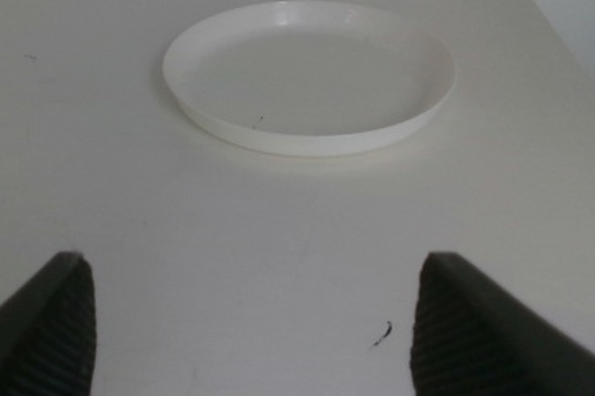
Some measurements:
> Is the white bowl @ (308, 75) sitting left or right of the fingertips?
With the gripper as reference, the white bowl @ (308, 75) sits to the right.
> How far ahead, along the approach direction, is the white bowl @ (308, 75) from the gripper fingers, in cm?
To be level with the white bowl @ (308, 75), the gripper must still advance 36.4 centimetres.
